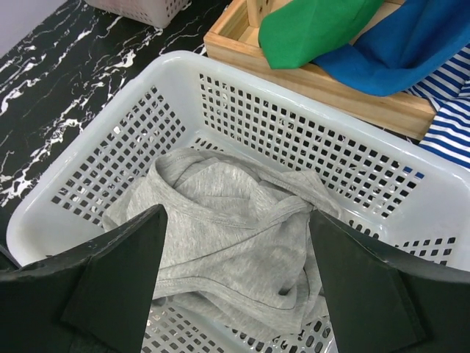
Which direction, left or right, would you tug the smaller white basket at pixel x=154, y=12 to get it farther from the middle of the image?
left
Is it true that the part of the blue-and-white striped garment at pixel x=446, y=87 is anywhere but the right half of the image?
no
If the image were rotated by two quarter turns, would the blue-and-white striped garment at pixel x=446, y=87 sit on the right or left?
left
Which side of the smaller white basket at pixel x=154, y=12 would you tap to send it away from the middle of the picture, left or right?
right
